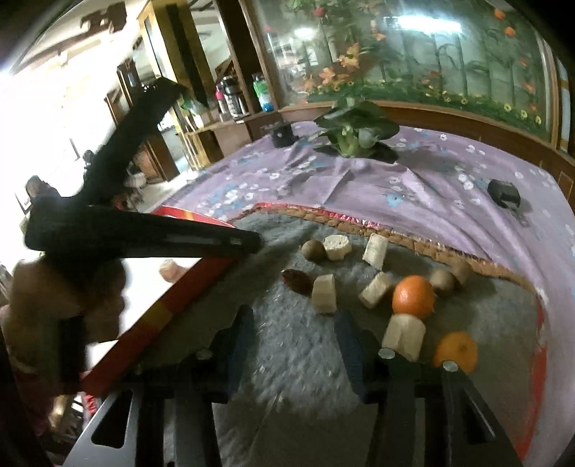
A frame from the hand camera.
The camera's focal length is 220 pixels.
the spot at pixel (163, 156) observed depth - 307 cm
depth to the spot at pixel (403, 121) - 92 cm
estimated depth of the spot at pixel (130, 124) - 7 cm
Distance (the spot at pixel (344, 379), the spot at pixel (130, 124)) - 20 cm
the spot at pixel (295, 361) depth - 15 cm
